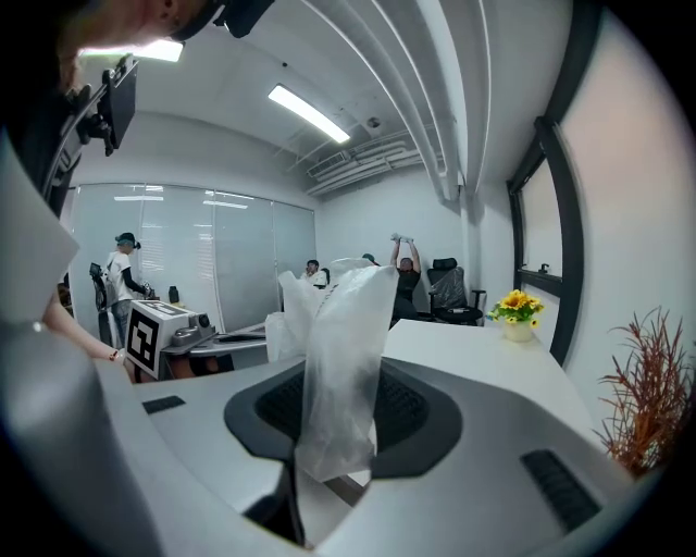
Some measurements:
Operator: From where this photo was taken, how far away is the surface at 429,174, in feet?
Robot: 5.2
Operator: How far is the surface at 405,149 from me, looking through this camera, in feet?
Robot: 7.3
Operator: I need to know which is nearer the camera, the surface at 435,341 or the surface at 326,220.
Robot: surface at 435,341
Operator: From the camera's point of view, is the surface at 241,139 more than 20ft away? Answer yes or no.
Robot: no
